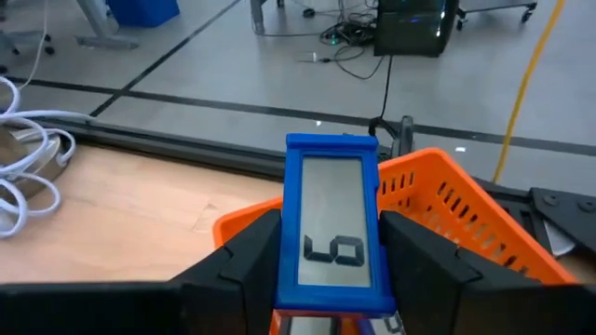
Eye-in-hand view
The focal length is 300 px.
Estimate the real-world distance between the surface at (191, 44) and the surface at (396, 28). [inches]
Roughly 67.6 inches in a straight line.
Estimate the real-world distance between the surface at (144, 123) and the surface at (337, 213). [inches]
Roughly 80.1 inches in a straight line.
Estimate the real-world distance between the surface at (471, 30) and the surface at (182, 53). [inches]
Roughly 91.6 inches in a straight line.
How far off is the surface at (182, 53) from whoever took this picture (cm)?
Looks like 253.0 centimetres.
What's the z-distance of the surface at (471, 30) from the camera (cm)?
Roughly 231.4 centimetres.
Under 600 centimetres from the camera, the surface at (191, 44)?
Yes.
